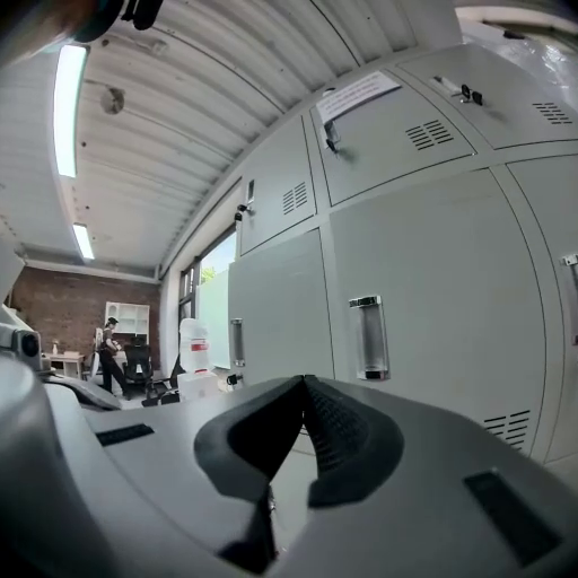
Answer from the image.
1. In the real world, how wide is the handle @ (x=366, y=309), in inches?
About 1.5 inches.
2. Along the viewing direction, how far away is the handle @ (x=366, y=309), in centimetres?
About 22.8 centimetres.
